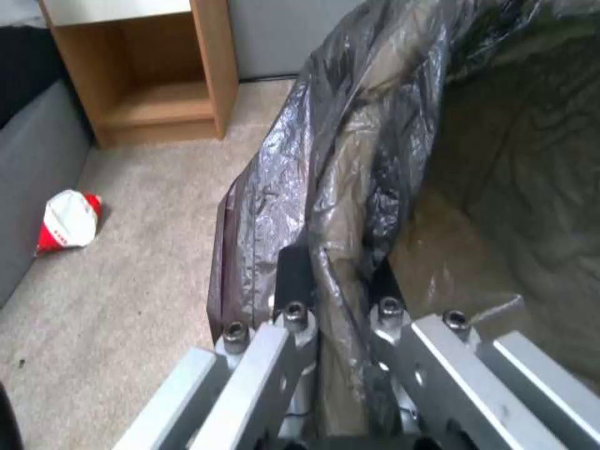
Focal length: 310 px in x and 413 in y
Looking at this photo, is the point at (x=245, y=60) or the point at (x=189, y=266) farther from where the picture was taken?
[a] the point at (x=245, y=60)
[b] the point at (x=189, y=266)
[a]
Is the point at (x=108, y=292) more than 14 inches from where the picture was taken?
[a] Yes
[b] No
[a]
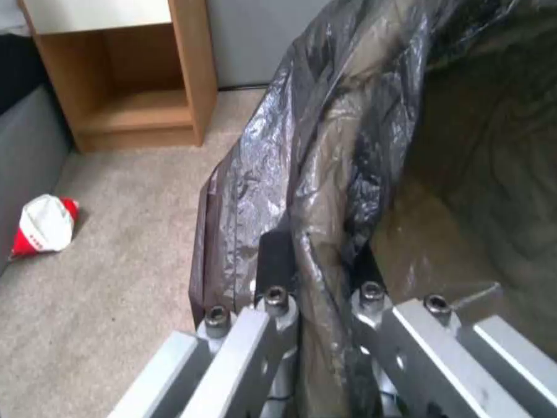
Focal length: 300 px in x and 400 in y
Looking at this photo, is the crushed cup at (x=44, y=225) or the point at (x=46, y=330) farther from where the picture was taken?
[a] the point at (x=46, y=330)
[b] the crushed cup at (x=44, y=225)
[b]
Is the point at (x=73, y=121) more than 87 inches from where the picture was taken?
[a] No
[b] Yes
[a]
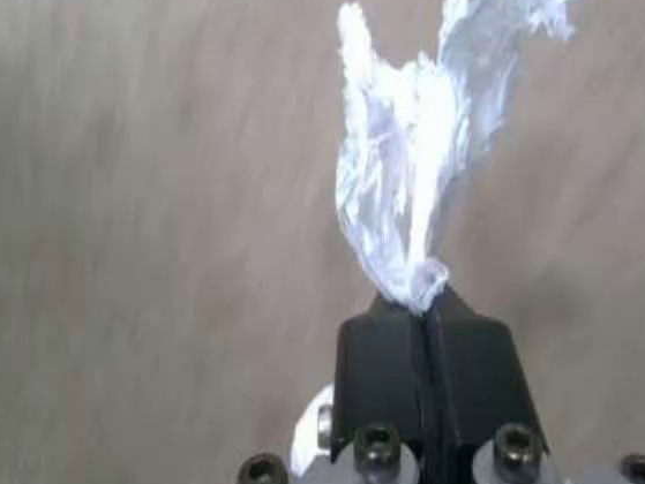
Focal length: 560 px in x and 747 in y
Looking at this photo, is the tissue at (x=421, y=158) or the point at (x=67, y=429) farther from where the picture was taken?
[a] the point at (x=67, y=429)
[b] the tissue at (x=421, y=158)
[a]
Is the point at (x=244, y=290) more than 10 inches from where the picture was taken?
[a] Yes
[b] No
[b]
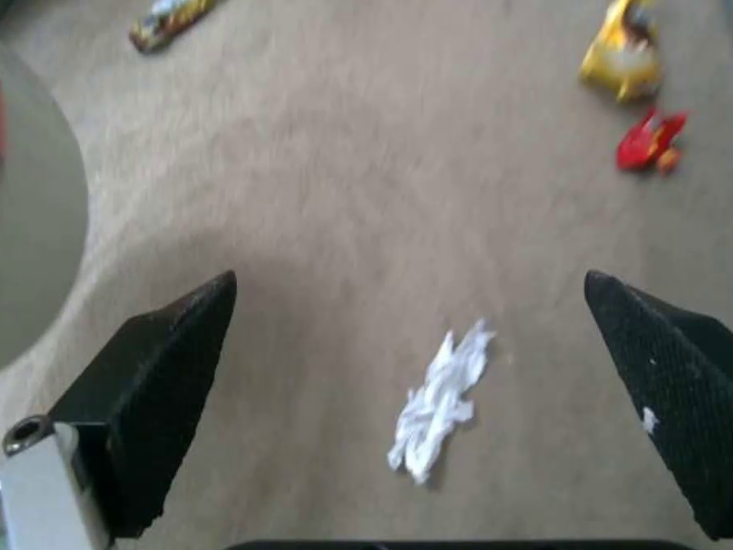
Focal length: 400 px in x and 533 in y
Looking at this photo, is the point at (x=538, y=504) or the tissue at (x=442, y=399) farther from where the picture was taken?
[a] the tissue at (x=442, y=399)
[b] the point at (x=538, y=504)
[a]
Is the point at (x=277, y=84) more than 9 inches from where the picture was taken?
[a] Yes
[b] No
[a]
